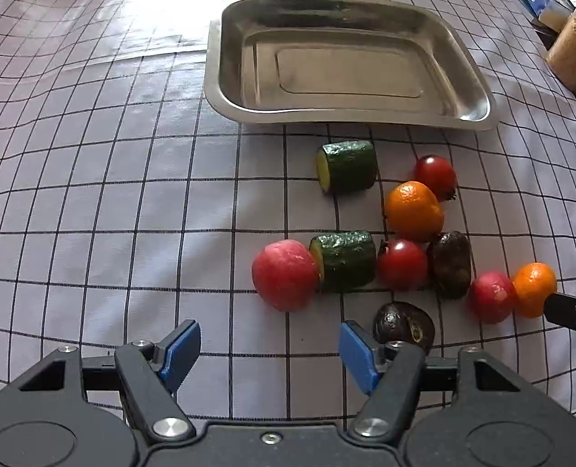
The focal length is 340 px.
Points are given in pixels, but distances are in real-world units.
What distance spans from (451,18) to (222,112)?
370 millimetres

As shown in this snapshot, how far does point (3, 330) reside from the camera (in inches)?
7.47

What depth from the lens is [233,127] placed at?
263 millimetres

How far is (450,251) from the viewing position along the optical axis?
0.671 ft

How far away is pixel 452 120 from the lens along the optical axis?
0.241 metres

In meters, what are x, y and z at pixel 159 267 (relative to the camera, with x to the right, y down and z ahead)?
(-0.086, 0.022, 0.218)

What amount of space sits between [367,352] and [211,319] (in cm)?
12.9

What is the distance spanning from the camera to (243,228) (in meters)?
0.232

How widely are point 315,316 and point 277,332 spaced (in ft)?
0.086

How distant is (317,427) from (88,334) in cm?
20.0

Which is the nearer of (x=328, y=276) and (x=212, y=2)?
(x=328, y=276)

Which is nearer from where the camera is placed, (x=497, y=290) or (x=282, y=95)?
(x=497, y=290)

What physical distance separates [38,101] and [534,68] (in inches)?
24.43

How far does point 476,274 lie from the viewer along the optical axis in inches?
9.06

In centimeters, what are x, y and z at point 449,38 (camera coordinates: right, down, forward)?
(17.5, -21.1, 29.5)

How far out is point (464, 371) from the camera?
7.7 centimetres

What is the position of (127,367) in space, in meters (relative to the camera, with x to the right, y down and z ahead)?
(-0.043, 0.036, 0.080)

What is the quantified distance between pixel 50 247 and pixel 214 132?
159 mm

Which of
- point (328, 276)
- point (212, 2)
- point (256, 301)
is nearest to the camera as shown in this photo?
point (328, 276)

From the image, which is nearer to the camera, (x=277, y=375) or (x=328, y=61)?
(x=277, y=375)

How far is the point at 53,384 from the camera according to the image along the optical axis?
72 mm

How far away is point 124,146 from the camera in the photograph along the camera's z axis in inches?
9.96

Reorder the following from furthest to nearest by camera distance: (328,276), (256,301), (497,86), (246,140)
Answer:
(497,86) > (246,140) > (256,301) > (328,276)
